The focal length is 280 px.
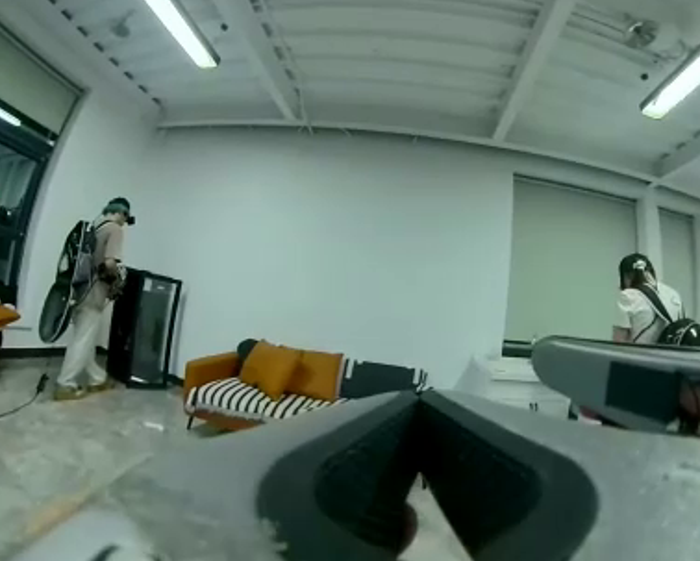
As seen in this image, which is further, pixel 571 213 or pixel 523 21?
pixel 571 213

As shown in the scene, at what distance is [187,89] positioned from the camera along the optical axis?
2.279 m

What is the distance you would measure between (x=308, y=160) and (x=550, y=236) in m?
2.231

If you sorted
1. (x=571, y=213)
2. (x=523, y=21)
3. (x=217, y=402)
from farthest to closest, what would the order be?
(x=571, y=213) → (x=217, y=402) → (x=523, y=21)

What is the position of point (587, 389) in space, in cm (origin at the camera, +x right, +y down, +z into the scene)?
(11.2, 5.8, 10.3)

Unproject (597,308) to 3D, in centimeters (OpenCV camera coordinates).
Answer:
(206.9, 30.0, 182.5)

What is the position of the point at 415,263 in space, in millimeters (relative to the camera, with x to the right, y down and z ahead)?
(504, -125, 2116)

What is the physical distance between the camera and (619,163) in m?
1.606

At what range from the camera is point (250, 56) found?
1.562m

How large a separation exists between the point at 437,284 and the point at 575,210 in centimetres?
144.7

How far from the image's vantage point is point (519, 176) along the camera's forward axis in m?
2.025

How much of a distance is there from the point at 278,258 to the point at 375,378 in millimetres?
1226

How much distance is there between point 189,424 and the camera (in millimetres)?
1834

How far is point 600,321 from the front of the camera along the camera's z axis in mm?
1812

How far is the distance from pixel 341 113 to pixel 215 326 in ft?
7.008

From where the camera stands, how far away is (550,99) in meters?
1.419

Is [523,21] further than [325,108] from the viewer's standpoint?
No

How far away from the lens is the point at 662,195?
1.598 m

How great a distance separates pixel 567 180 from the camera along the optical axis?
1867mm

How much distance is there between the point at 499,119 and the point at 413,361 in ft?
6.487

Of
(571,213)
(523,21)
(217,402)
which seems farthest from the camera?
(571,213)

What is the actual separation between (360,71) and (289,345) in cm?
218.0

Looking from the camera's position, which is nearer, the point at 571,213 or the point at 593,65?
the point at 593,65
